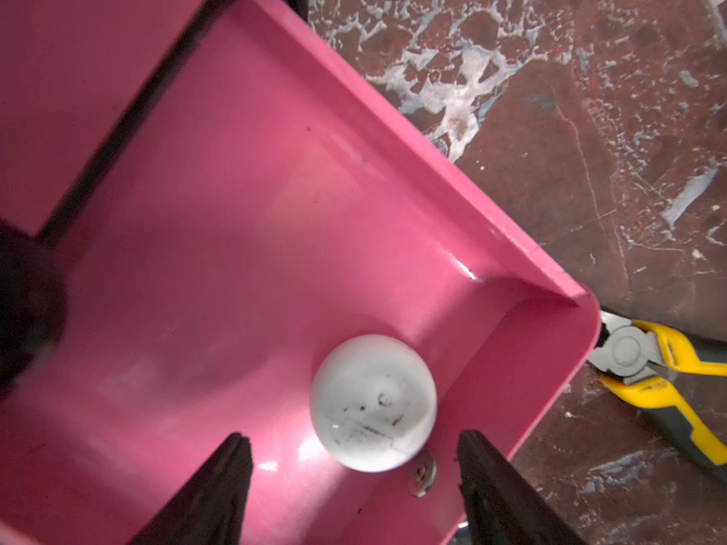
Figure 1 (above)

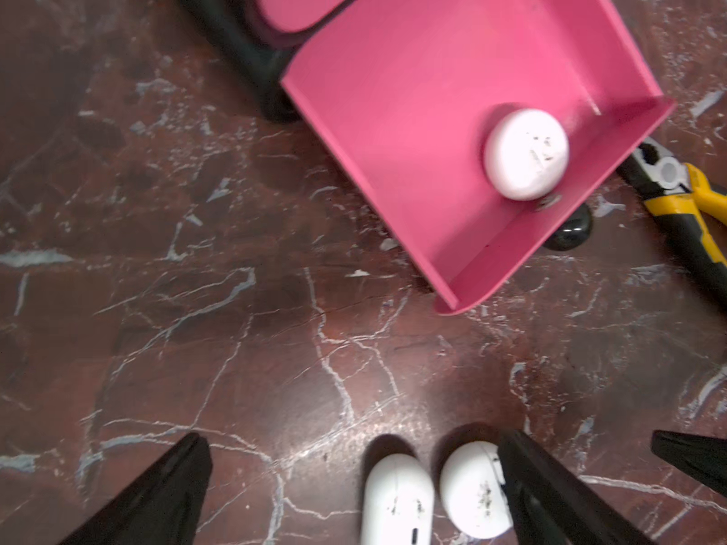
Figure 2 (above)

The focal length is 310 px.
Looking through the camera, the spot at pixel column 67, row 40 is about 16cm away.
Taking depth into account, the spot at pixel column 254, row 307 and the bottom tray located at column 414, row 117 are 14cm apart.
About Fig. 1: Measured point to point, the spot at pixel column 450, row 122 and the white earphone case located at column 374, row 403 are 12cm apart.
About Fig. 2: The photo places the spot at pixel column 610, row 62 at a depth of 19cm.
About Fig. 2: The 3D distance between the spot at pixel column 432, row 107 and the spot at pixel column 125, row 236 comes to 19cm.
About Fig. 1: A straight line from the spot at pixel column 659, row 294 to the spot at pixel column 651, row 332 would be 3cm long.
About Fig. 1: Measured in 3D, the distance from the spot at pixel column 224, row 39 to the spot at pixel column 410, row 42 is 8cm.
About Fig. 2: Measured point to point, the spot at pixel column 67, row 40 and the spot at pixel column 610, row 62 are 31cm apart.
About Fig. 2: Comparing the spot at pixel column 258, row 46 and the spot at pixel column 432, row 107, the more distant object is the spot at pixel column 432, row 107.
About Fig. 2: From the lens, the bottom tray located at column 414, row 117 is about 18cm away.
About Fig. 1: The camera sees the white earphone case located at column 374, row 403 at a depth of 11cm.
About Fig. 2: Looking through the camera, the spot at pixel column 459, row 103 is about 19cm away.
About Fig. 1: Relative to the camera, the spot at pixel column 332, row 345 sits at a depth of 13cm.
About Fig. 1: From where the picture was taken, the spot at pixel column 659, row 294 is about 15cm away.
